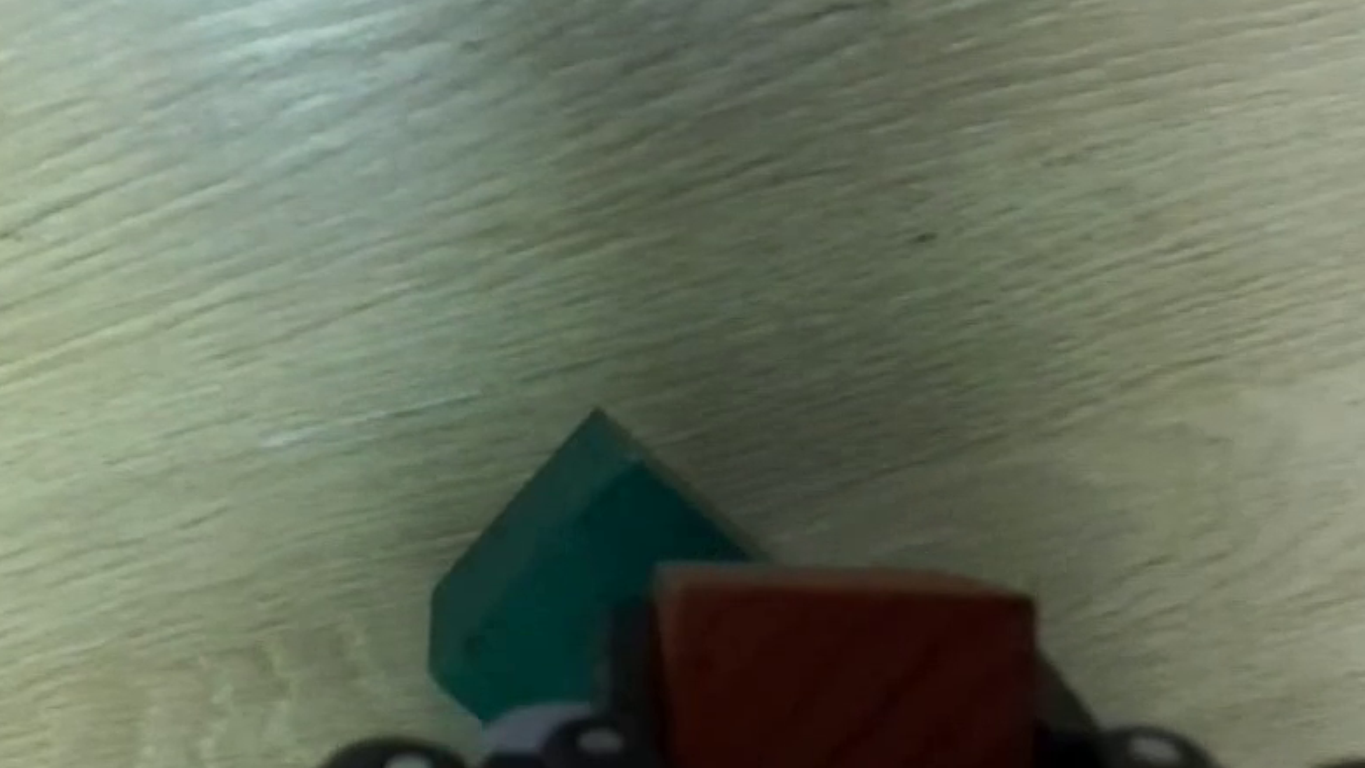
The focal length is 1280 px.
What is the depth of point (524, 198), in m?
0.237
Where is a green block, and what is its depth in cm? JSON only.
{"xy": [578, 573], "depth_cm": 21.2}
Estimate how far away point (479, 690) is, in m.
0.220
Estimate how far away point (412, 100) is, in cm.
23.1
